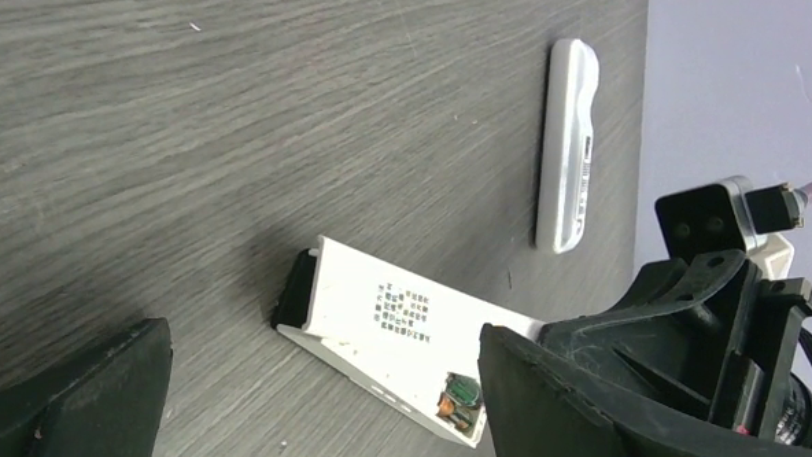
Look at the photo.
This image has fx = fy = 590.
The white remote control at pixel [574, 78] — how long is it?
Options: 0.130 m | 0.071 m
0.130 m
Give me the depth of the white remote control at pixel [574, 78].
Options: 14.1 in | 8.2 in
14.1 in
